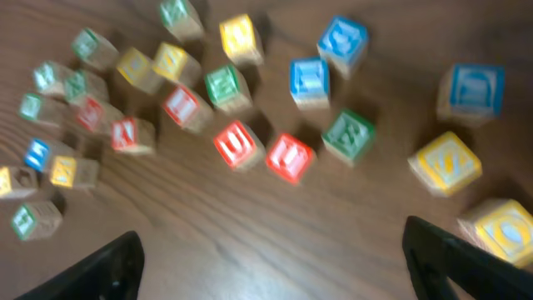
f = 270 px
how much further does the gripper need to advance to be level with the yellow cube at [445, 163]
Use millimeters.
Close to 94 mm.
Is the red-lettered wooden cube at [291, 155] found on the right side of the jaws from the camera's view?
yes
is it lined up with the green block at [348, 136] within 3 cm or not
no
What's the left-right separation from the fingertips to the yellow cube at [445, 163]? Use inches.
Maybe 4.9 in to the right.
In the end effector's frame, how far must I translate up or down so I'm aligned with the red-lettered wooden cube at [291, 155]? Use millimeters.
It's 24 mm down in the gripper's frame.
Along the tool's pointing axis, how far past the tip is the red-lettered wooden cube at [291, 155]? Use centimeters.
Approximately 12.4 cm.
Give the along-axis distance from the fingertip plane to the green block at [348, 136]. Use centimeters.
The green block at [348, 136] is 12.1 cm ahead.
